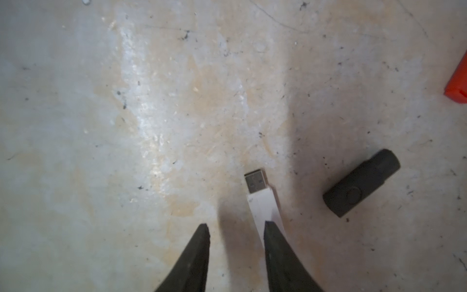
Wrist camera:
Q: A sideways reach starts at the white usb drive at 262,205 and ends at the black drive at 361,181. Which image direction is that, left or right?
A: right
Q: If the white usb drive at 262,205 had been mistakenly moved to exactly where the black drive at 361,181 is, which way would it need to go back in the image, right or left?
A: left
